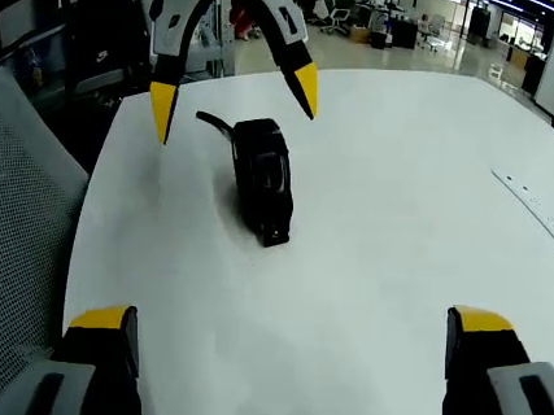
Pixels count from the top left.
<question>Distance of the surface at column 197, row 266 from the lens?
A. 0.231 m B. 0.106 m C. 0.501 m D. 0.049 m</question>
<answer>A</answer>
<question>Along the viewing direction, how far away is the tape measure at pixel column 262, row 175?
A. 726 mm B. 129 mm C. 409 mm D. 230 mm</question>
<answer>D</answer>
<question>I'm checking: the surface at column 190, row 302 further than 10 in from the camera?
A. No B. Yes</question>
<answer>A</answer>
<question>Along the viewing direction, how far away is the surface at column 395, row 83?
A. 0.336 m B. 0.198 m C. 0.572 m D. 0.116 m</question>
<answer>C</answer>
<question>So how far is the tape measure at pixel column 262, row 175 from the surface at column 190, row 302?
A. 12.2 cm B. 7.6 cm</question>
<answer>A</answer>
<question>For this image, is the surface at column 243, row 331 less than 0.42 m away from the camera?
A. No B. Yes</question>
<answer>B</answer>
